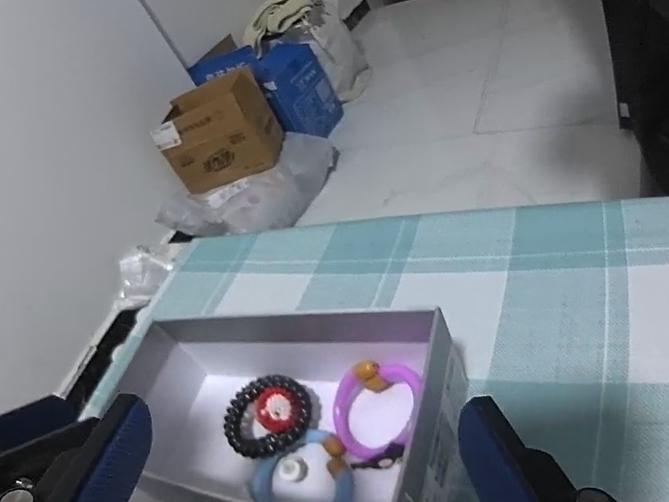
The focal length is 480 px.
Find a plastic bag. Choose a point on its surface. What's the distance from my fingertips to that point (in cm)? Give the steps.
Where the fingertips would meet: at (310, 405), depth ≈ 12.9 cm
Plastic bag: at (270, 200), depth ≈ 110.2 cm
Ahead = object depth - fingertip depth = 110.2 - 12.9 = 97.3 cm
Right of the fingertips ≈ -8.3 cm
Down from the fingertips ≈ -20.3 cm
Distance = √(ahead² + right² + down²) = √(97.3² + (-8.3)² + (-20.3)²) = 99.7 cm
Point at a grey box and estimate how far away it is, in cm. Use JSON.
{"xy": [187, 369], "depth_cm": 30.3}
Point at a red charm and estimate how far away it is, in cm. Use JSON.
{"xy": [275, 404], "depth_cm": 24.6}
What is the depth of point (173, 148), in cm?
112.9
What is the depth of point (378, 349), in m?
0.228
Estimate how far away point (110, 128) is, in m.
1.094
